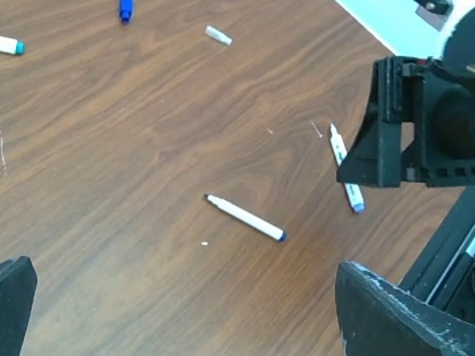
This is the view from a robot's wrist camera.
Does the white pen at <355, 196> appear on the left or right relative to the tool tip? Right.
400 mm forward along the gripper axis — would that still leave it short of the white pen at <355, 196>? Yes or no? No.
